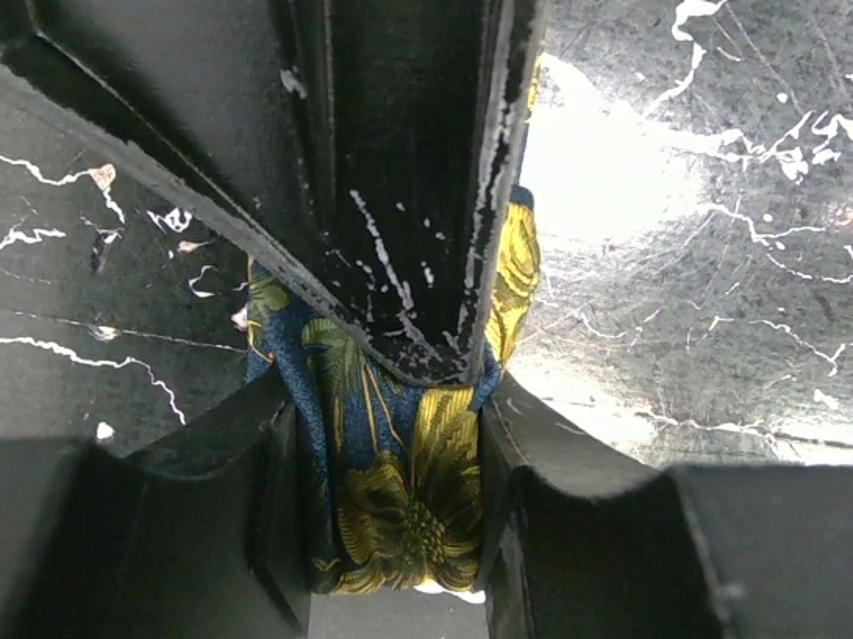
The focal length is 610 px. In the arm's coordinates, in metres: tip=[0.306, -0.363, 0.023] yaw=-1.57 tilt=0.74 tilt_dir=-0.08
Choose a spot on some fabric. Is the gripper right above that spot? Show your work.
Fabric: at (391, 447)
Spot straight below the gripper: (397, 348)
Error right in the picture ≈ -0.005 m
Error up in the picture ≈ -0.004 m
Picture right, in the arm's axes = (cos(yaw), sin(yaw)) = (cos(-1.57), sin(-1.57)) = (0.001, -1.000)
Picture up, in the arm's axes = (-sin(yaw), cos(yaw)) = (1.000, 0.001)
Move = error right × picture right + error up × picture up = -0.005 × (0.001, -1.000) + (-0.004) × (1.000, 0.001) = (-0.004, 0.005) m
Target = tip + move = (0.306, -0.363) + (-0.004, 0.005) = (0.302, -0.358) m
Distance to move = √((-0.004)² + 0.005²) = 0.006 m
Lined up (within 0.02 m)? 0.006 < 0.02, so yes
